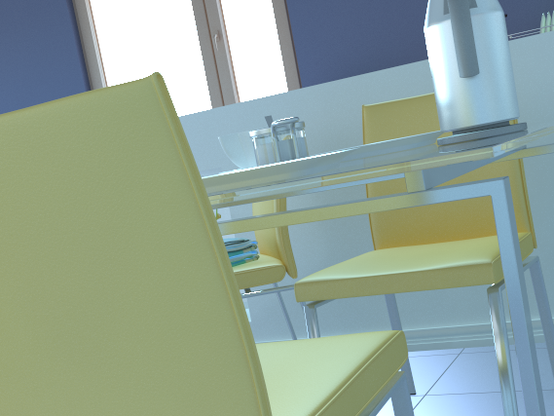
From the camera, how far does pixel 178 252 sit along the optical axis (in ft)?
2.31

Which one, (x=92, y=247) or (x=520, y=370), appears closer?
(x=92, y=247)

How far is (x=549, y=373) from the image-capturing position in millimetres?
2031

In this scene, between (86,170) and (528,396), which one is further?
(528,396)

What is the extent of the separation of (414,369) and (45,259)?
1686mm

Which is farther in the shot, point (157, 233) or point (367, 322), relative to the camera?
point (367, 322)

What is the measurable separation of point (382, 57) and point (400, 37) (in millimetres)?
143

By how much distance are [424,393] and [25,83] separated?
436cm

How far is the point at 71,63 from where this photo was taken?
5541mm

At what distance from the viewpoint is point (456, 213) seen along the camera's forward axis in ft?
6.19

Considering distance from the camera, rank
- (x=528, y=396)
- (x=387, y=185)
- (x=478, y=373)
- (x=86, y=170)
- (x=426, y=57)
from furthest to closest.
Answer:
1. (x=426, y=57)
2. (x=478, y=373)
3. (x=387, y=185)
4. (x=528, y=396)
5. (x=86, y=170)

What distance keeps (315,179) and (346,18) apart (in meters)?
3.92

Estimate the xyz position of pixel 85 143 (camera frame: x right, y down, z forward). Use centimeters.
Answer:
(-15, -5, 68)

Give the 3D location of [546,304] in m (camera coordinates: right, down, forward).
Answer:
(0.58, 0.21, 1.85)

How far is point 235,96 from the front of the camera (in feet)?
16.8

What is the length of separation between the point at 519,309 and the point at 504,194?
0.41 feet

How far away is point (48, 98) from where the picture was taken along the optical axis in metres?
5.66

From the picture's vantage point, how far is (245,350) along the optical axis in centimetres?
72

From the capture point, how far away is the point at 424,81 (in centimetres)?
237

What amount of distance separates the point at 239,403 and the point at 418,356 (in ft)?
5.76

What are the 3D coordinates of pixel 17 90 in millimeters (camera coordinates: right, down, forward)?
(-1723, -778, 5756)

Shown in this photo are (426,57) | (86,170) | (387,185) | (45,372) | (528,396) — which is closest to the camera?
(86,170)

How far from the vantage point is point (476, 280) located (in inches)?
58.2
